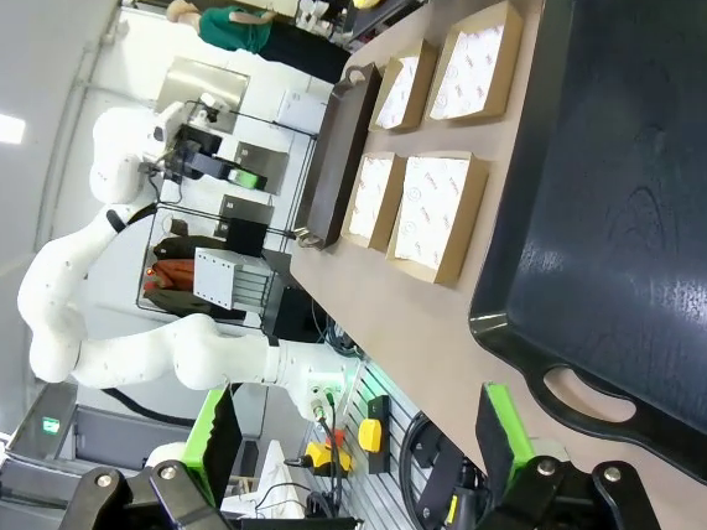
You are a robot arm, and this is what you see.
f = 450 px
<question>Estimate the depth separation of the point at (170, 71) relative to the point at (117, 144). (in m) Use a full sentence.</question>
<answer>The camera's distance to the point at (170, 71) is greater than its distance to the point at (117, 144) by 3.1 m.</answer>
<question>Need the farther of the point at (332, 14) and the point at (255, 460) from the camera. Use a full sentence.</question>
<answer>Comparing how far the point at (332, 14) and the point at (255, 460) are from the camera, the farther is the point at (255, 460).</answer>
<question>Order the point at (443, 73) and the point at (244, 281) by distance to the camera: which is closest? Use a full sentence.</question>
<answer>When the point at (443, 73) and the point at (244, 281) are compared by distance to the camera, the closer is the point at (443, 73).</answer>
<question>Taking 0.5 m as the threshold, is the point at (641, 305) beyond it from the camera? True or false?</question>
<answer>False</answer>
